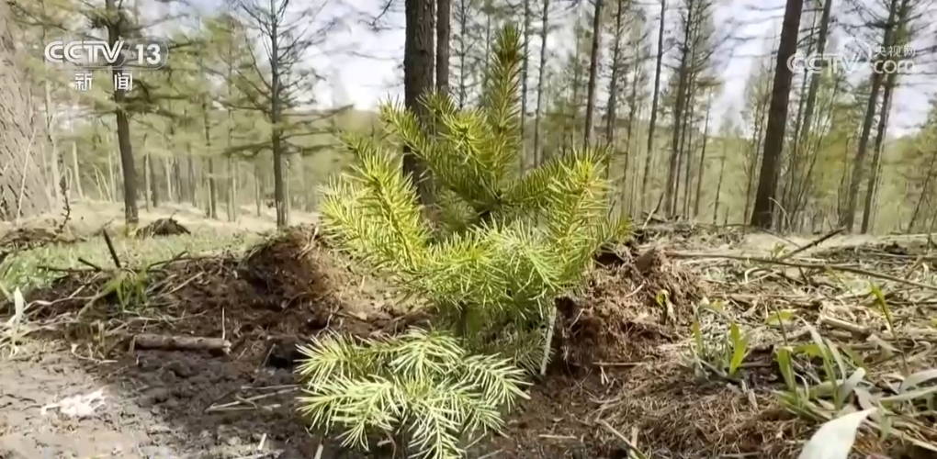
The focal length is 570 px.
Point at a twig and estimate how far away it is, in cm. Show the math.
Position in the image: (811, 243)
Opposite edges: (778, 260), (844, 229)
Apparent span = sqrt((844 - 778)**2 + (260 - 229)**2) = 73 px
Real span ~ 14.0 cm
Distance = focal length * real span / apparent span = 570 * 14.0 / 73 = 109.3 cm
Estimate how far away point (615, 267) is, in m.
0.916
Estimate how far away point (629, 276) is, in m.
0.913
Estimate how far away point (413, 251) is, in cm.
75.6
